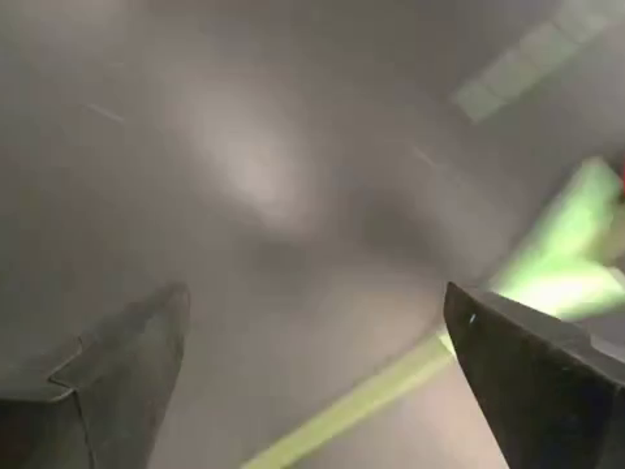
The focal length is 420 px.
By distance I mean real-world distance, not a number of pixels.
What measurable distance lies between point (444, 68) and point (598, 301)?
14.1 cm

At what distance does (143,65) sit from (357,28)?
12.0 cm

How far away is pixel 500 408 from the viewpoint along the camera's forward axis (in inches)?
3.46

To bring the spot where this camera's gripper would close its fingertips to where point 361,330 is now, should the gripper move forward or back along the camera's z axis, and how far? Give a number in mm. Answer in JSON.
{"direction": "forward", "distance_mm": 123}

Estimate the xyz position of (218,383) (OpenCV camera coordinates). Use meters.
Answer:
(-0.055, 0.086, 0.242)

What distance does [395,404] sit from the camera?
0.234 meters

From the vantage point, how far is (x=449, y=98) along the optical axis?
0.220m

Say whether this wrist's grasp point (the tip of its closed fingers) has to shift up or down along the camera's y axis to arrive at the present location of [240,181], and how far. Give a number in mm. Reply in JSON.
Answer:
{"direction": "up", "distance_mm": 46}

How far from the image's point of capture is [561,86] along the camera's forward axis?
0.215 metres

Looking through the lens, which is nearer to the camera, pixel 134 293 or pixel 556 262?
pixel 556 262

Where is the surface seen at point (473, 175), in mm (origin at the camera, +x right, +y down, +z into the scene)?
(82, -31, 222)

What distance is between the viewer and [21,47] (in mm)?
237

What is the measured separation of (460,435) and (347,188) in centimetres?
14.7

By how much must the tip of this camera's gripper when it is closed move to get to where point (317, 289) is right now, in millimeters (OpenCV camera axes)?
(-2, 13, 123)

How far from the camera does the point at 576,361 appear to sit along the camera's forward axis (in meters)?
0.069

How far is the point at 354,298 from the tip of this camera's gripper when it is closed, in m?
0.124

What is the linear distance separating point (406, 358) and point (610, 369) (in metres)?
0.172

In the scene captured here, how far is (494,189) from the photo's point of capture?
8.71 inches

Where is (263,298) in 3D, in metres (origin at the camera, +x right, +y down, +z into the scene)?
(-0.028, 0.036, 0.236)

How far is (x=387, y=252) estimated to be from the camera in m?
0.228

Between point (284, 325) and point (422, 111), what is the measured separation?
0.446ft

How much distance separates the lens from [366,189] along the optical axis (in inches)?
8.92

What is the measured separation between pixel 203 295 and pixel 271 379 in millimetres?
61
